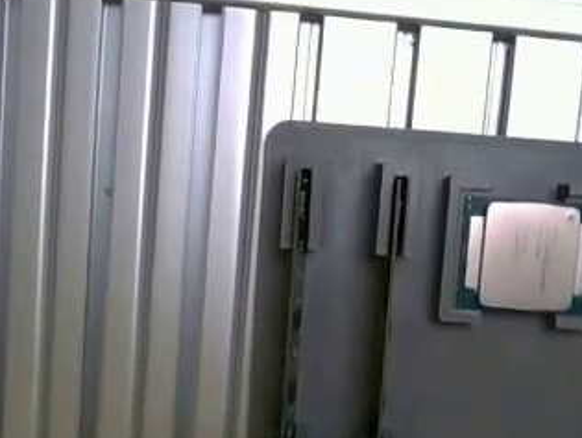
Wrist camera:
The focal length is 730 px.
Tell me the distance from the viewpoint to the gray holder near [527, 398]. Report lengths in metres. -> 0.296
Work out how far the spot at [36, 304] is from the camera's viewpoint. Report lengths in metres. -> 0.306
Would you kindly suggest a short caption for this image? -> Computer parts in a grey holder
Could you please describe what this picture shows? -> A computer processor and two thin upright boards are held in a dark grey fixture, with a ridged silvery surface beside it.
Depth of the ram near [381, 353] from the viewer? Report lengths in metres. -> 0.296
Tell me if the spot at [124, 106] is beyond 0.6 meters from the camera. -> No
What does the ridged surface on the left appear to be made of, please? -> Metal, possibly aluminium
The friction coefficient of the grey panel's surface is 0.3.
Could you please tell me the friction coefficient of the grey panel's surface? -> 0.3
